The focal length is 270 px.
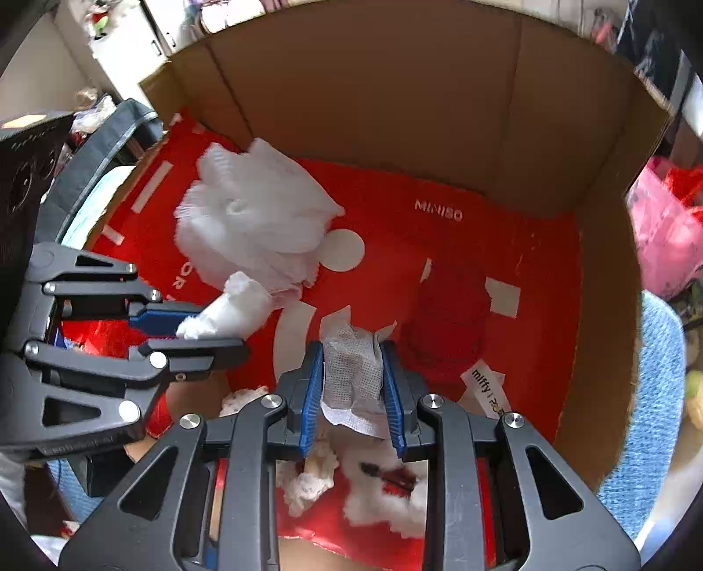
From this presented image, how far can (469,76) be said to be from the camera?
0.102 meters

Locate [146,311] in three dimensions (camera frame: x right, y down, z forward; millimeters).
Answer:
(-97, 15, 103)

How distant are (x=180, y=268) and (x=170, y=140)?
0.130 m

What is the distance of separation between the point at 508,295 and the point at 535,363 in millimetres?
47

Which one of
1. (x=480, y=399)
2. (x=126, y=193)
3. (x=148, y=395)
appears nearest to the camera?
(x=148, y=395)

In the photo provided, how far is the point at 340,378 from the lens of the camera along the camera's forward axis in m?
0.111

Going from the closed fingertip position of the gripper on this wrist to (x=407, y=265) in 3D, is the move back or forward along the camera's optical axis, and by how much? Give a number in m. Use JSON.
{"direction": "forward", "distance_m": 0.040}

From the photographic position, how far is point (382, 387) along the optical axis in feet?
0.340

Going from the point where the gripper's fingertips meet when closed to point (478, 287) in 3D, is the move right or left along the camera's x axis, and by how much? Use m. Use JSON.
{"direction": "right", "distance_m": 0.065}

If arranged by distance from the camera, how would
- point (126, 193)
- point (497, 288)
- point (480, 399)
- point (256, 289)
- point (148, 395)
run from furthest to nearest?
point (126, 193) → point (497, 288) → point (256, 289) → point (480, 399) → point (148, 395)

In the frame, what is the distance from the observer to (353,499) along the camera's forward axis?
0.103m

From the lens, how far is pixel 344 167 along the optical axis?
0.212m

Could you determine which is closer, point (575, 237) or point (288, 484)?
point (288, 484)

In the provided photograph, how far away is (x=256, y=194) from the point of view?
12.9 centimetres

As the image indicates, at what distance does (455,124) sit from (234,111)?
0.187 meters

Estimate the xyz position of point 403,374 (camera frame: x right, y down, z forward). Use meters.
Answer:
(0.020, 0.034, 0.094)

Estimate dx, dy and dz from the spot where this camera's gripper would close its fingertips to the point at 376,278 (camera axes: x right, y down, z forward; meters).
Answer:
(0.016, -0.038, 0.039)

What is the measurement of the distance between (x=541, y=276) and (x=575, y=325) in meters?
0.047

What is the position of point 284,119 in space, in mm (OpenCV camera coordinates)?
(-53, -131, 189)

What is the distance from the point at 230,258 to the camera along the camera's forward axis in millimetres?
133

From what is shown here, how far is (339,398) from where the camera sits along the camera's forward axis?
111 millimetres

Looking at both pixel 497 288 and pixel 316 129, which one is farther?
pixel 316 129

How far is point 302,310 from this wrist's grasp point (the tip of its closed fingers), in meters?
0.049

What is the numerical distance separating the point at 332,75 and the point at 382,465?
22.5 cm

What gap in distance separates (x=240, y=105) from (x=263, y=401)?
8.98 inches

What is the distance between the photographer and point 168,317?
0.366 feet
